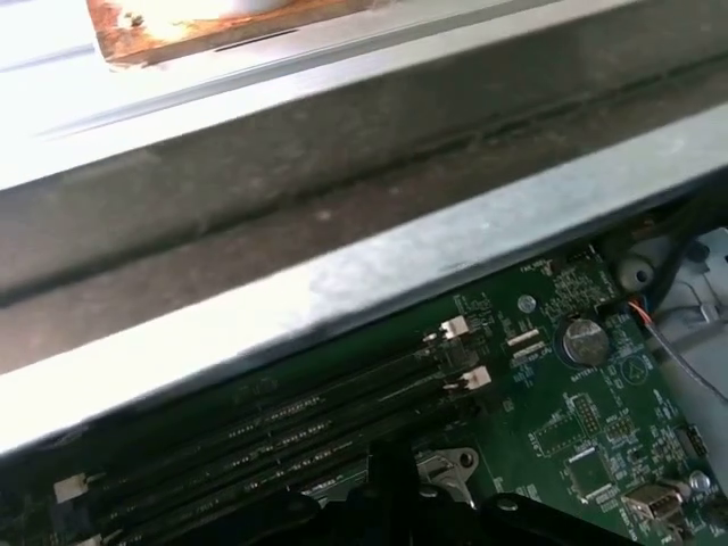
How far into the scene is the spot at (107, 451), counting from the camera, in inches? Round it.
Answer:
6 inches
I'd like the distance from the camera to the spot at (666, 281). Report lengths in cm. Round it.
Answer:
22 centimetres
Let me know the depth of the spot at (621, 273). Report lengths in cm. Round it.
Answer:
20 centimetres
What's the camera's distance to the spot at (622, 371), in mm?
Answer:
193 millimetres
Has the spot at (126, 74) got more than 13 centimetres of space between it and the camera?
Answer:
Yep
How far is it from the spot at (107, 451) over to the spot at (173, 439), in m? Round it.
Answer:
0.02 metres
